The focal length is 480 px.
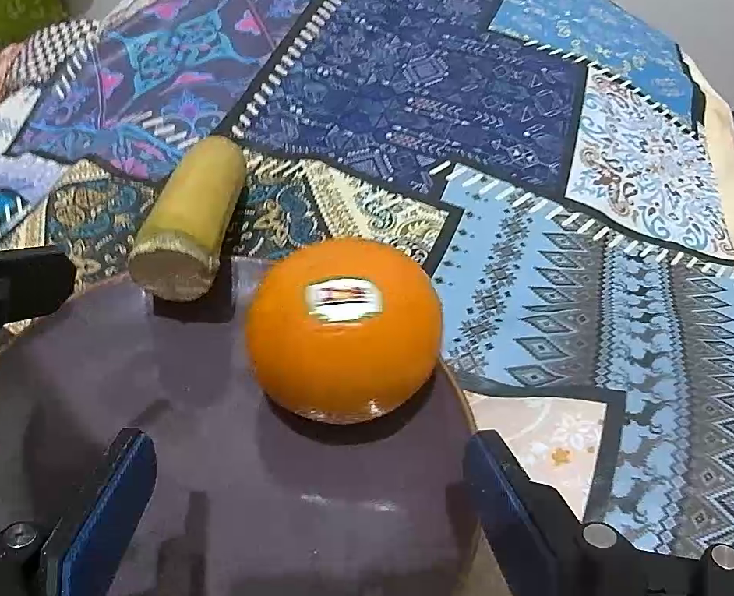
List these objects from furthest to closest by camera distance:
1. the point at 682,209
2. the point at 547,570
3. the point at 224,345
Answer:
the point at 682,209 → the point at 224,345 → the point at 547,570

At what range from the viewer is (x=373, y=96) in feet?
0.985

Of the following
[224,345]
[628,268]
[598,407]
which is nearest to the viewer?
[598,407]

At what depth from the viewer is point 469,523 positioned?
137 mm

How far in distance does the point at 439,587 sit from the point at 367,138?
0.240 m

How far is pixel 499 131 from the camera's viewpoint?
0.282 meters

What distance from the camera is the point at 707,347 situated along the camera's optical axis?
0.577ft

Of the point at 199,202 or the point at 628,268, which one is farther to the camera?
the point at 628,268

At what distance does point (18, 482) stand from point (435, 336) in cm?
15.9

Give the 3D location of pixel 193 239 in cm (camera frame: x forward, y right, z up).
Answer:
(17.6, -6.6, 2.3)

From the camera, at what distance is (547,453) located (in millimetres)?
152

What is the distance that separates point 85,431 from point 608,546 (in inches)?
6.67

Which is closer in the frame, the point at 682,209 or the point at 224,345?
the point at 224,345

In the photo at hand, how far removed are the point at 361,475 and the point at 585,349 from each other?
0.105m

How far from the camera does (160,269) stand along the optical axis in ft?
0.575

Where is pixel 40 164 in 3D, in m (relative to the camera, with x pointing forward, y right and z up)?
(0.275, -0.227, 0.098)

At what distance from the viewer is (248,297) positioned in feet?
0.636

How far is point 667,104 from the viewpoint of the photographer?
314 mm

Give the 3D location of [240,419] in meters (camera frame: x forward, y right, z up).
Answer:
(0.164, -0.045, -0.043)

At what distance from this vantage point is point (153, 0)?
39.5 cm

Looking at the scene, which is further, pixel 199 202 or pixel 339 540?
pixel 199 202

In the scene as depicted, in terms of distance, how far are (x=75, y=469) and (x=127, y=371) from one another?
0.045 m

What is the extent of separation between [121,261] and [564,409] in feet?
0.700
